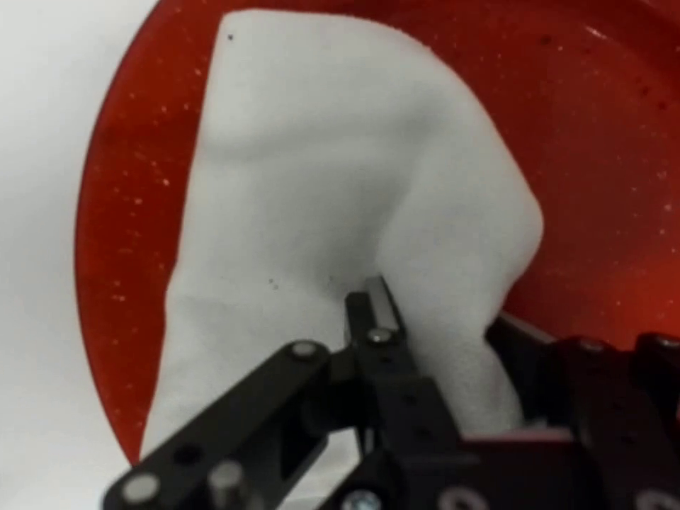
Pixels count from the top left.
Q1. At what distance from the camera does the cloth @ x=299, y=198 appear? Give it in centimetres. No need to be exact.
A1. Depth: 16 cm.

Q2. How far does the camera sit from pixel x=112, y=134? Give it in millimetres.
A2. 161 mm from the camera.

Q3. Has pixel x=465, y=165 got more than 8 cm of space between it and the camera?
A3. yes

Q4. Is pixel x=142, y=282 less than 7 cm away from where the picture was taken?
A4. no

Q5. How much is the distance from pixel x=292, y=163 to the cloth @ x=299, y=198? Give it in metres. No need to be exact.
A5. Roughly 0.01 m.

